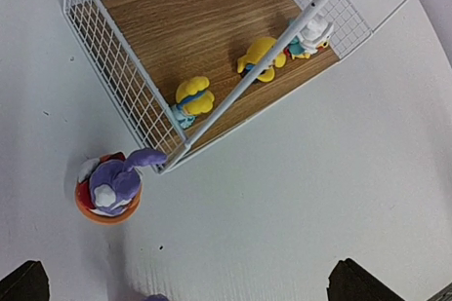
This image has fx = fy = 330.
Prompt: To drag the purple long-eared bunny at x=115, y=180 away from the toy at x=193, y=97, should I pull it leftward in the picture?
Response: Yes

Prompt: Reading the image from right to left, which do you come to first, the purple long-eared bunny at x=115, y=180 or the toy at x=193, y=97?
Response: The toy

